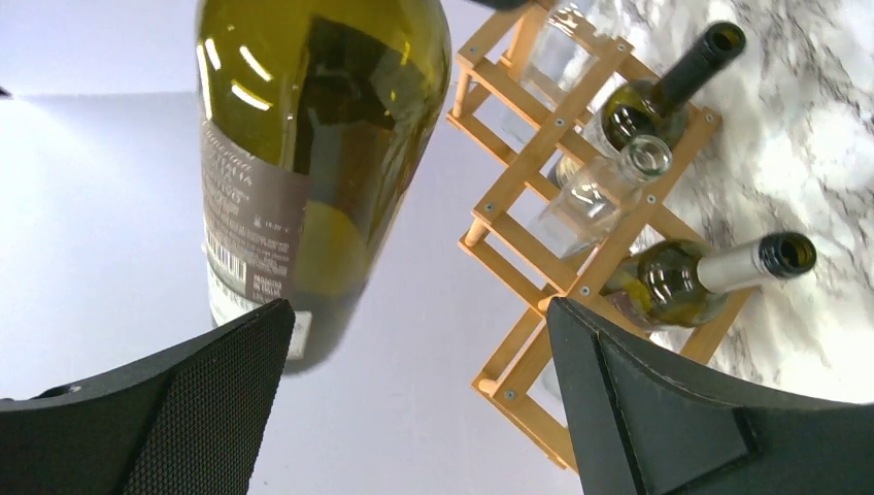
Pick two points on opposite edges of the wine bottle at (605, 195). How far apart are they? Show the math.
Real span: about 5.2 cm
Edge pixels: (578, 170), (626, 214)
Apparent span = sqrt((626 - 578)^2 + (214 - 170)^2) = 65 px
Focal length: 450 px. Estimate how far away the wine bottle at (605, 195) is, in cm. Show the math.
Depth = focal length * real span / apparent span = 450 * 5.2 / 65 = 36.0 cm
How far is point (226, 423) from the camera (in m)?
0.102
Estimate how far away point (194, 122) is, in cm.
74.4
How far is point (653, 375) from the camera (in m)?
0.084
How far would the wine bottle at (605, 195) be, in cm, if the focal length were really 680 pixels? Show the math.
Depth = focal length * real span / apparent span = 680 * 5.2 / 65 = 54.4 cm
